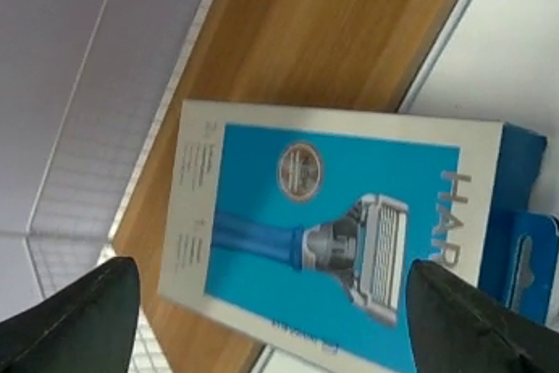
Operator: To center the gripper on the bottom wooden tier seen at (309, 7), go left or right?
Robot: right
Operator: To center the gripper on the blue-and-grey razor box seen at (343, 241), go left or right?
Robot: right
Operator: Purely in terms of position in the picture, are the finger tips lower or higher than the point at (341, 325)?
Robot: higher
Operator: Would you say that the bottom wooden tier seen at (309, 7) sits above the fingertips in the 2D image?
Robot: yes
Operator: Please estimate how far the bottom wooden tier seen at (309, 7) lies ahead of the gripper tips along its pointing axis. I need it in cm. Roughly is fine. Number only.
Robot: 22
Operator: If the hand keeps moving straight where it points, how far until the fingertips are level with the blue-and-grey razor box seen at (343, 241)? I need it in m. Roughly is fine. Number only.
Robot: 0.07
